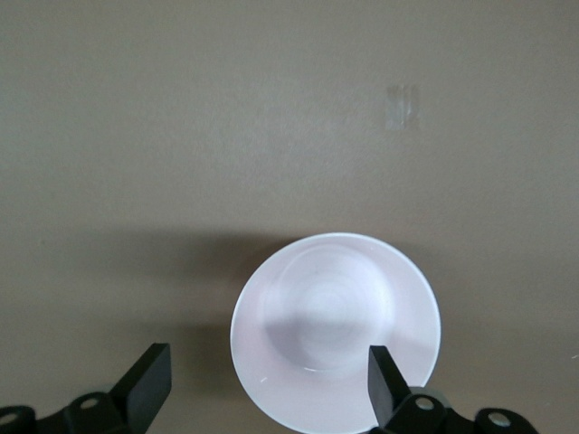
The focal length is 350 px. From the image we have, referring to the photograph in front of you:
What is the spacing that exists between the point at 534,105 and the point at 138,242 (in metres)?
0.283

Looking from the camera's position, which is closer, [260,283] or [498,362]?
[260,283]

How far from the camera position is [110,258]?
9.08 inches

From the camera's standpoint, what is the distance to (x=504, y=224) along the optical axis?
244 mm

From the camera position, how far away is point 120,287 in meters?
0.233

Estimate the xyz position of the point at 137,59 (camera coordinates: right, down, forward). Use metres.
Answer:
(-0.098, -0.103, 0.222)

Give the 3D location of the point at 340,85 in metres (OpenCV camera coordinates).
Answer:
(0.032, -0.089, 0.230)

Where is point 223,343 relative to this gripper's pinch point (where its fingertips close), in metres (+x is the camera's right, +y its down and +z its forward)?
(-0.037, 0.022, 0.075)

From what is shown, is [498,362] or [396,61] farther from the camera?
[498,362]

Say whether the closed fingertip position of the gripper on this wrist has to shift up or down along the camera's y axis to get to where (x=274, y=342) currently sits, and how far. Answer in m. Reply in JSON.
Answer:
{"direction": "down", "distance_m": 0.020}

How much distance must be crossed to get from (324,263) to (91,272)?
0.507ft

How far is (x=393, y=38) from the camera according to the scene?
0.753 feet

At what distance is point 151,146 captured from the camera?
8.92 inches

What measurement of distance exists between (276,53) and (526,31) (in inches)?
6.67

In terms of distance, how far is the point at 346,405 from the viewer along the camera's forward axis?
0.223 m

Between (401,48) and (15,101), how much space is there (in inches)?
9.83

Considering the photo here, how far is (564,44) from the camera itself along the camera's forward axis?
236 mm

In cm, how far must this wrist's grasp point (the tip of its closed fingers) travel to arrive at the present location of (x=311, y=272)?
8.1

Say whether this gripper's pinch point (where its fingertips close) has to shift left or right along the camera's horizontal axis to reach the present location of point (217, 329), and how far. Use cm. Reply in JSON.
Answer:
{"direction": "left", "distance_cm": 4.1}

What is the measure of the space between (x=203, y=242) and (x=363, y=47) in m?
0.167

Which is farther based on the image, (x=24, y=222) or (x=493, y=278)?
(x=493, y=278)

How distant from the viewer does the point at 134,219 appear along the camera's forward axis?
0.754 feet

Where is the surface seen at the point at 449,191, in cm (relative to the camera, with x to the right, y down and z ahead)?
(10.8, -2.0, 24.0)

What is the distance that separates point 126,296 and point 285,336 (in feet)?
0.362

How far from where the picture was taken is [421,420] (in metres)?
0.097
